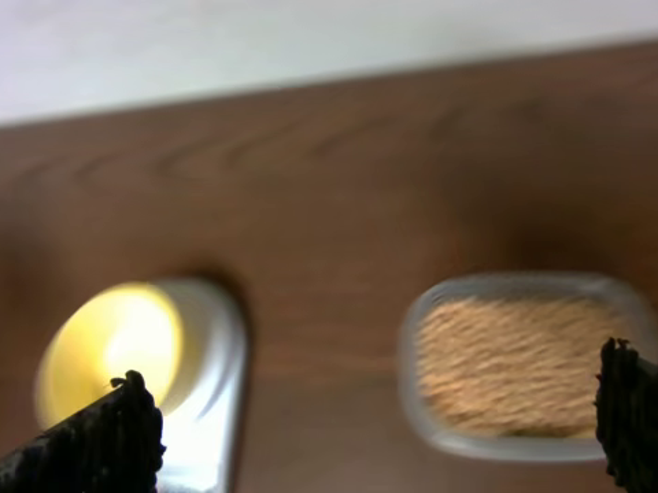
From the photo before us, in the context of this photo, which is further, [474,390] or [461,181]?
[461,181]

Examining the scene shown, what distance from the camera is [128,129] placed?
0.59 m

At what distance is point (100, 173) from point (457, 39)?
17.84 inches

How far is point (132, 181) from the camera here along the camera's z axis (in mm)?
549

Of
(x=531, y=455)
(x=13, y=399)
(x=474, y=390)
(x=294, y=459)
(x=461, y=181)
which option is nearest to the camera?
(x=531, y=455)

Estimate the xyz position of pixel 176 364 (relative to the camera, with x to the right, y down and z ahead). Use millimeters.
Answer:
(-113, 88, 339)

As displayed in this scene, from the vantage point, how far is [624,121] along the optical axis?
16.34 inches

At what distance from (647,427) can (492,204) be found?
0.36m

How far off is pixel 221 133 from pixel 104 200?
0.16 meters

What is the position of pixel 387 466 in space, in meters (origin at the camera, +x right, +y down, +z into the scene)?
(0.047, 0.174, 0.350)

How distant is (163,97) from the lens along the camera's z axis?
59.4cm

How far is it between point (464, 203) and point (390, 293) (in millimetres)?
115

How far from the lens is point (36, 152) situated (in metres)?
0.62

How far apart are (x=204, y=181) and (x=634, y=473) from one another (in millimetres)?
497

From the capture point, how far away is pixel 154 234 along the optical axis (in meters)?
0.51

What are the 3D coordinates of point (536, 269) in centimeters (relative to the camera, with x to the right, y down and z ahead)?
(18.4, 2.0, 38.0)

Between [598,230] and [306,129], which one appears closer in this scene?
[598,230]

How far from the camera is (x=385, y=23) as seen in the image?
466 mm

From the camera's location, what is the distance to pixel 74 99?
0.61m

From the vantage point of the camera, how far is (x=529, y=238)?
39.3cm

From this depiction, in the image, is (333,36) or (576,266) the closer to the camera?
(576,266)

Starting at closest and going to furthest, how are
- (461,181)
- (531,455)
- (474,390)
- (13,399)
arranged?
(531,455) < (474,390) < (461,181) < (13,399)

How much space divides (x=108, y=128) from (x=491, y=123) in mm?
481
